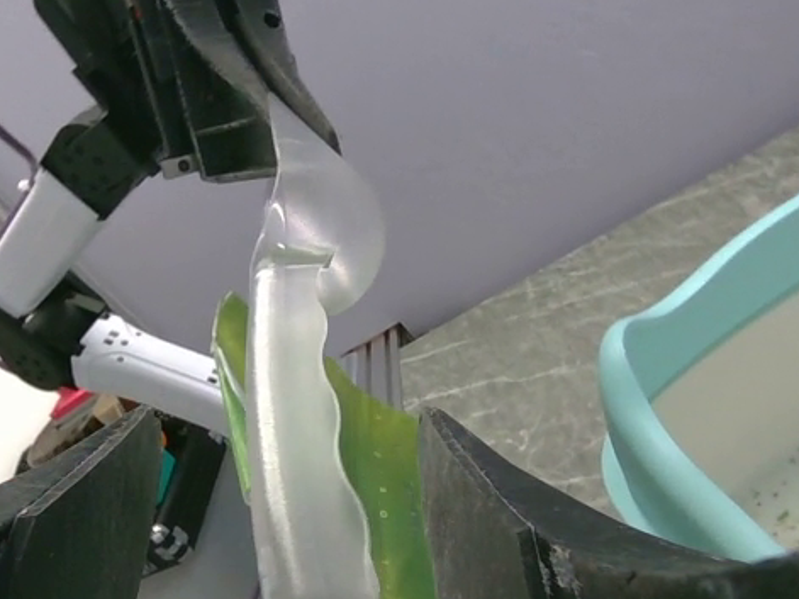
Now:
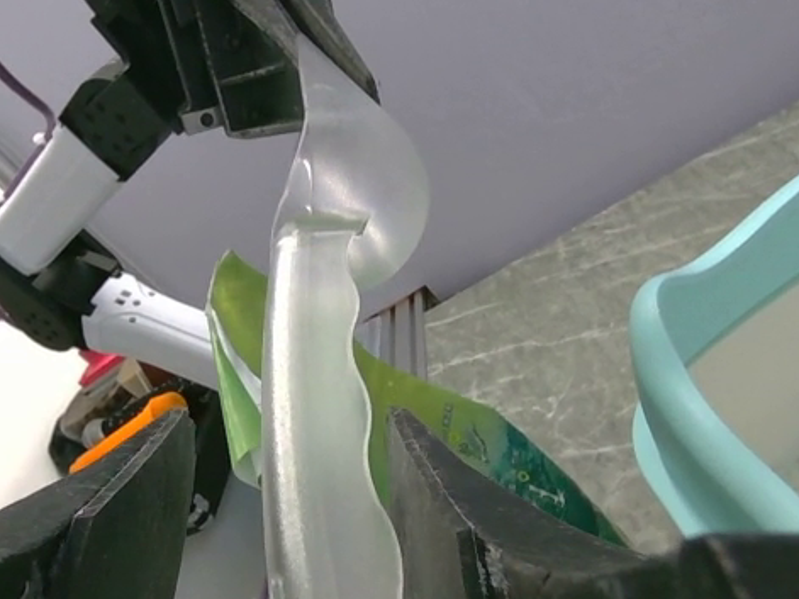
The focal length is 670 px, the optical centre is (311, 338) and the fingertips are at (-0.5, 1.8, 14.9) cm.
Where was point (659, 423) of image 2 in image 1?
[626, 455]
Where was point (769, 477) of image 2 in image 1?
[728, 505]
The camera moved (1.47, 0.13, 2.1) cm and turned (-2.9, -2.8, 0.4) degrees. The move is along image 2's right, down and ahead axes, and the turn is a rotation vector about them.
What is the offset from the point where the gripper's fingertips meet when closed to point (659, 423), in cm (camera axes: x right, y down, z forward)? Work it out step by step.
In image 1: (626, 455)
Lens distortion: small
Without the rotation = (626, 455) rotated by (2.9, 2.8, -0.4) degrees = (665, 420)
Disparity in x = 665 - 659 = 6 px, too small to triangulate
Depth ≈ 32.4 cm
Right of the camera ≈ 17.0 cm
Down from the camera ≈ 4.1 cm
Offset = (right, down, depth) - fingertips = (17.0, 4.1, 32.4) - (-0.5, 1.8, 14.9) = (17.5, 2.3, 17.5) cm
Would the fingertips close on that exact spot? no
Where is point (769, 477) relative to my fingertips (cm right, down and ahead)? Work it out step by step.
In image 1: (728, 505)
Lens distortion: small
Without the rotation = (728, 505) rotated by (2.9, 2.8, -0.4) degrees = (771, 471)
Disparity in y = 471 - 477 = -6 px, too small to triangulate
Depth ≈ 24.5 cm
Right of the camera ≈ 17.0 cm
Down from the camera ≈ 5.1 cm
Offset = (right, down, depth) - fingertips = (17.0, 5.1, 24.5) - (-0.5, 1.8, 14.9) = (17.5, 3.3, 9.6) cm
Would the fingertips close on that exact spot? no
